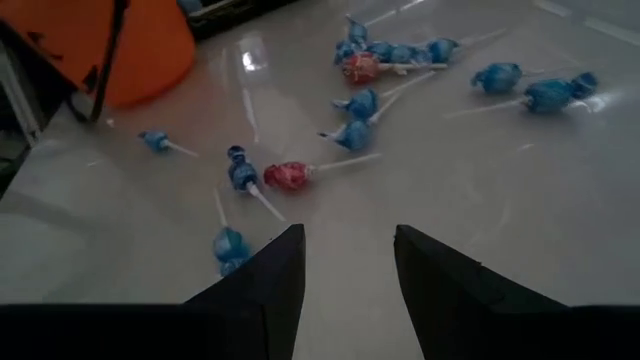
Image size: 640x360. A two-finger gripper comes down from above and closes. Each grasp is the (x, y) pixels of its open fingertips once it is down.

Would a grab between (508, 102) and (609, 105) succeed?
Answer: Yes

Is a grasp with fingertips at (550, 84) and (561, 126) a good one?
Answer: Yes

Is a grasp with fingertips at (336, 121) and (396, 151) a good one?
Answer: Yes

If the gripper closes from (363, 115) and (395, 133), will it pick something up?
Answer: No

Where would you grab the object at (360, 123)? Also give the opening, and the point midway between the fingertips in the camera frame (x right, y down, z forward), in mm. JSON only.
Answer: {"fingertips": [[332, 128], [372, 166]], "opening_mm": 56, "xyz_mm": [20, -26, 238]}

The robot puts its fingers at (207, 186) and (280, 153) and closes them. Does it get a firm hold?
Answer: Yes

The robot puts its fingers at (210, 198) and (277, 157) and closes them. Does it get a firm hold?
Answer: Yes

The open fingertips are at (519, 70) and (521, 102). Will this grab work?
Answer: No

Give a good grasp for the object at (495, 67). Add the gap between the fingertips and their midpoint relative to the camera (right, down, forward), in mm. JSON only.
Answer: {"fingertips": [[469, 111], [518, 61]], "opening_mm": 68, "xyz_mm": [127, -71, 238]}

